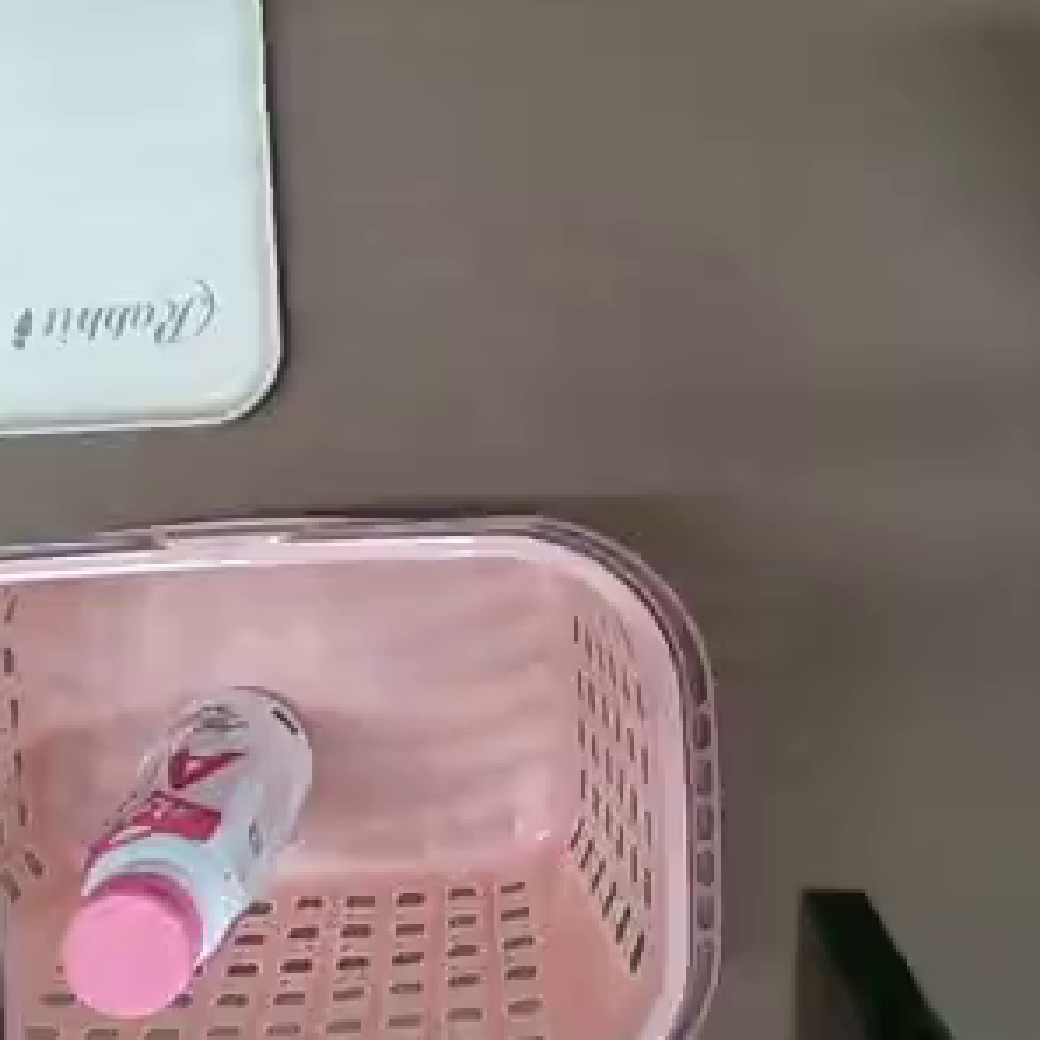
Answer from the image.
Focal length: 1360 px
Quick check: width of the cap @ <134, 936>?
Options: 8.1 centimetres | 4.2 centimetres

4.2 centimetres

